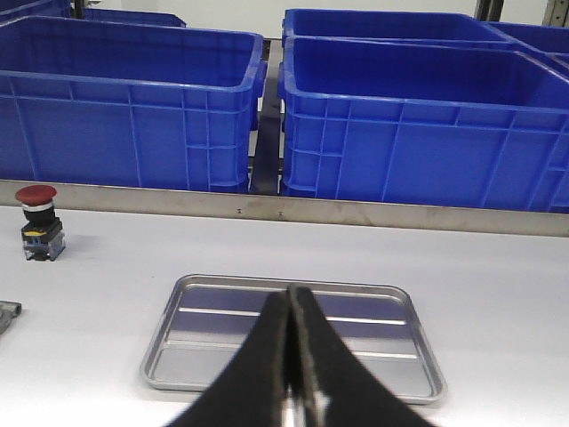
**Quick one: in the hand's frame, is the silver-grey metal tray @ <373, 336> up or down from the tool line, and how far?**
down 182 mm

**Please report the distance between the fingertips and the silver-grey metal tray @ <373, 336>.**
307 mm

